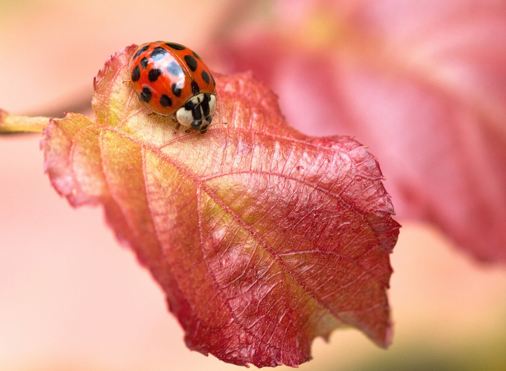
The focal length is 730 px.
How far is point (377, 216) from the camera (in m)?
0.044
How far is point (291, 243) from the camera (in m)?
0.045
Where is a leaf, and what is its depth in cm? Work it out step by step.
Location: (236, 217)
Opposite edges: (67, 116), (388, 311)
Size in pixels = √((388 - 67)² + (311 - 116)²) = 376 px
True size ≈ 2.3 cm
Distance from the camera = focal length · true size / size in pixels = 730 · 2.3 / 376 = 4.5 cm
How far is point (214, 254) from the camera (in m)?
0.044
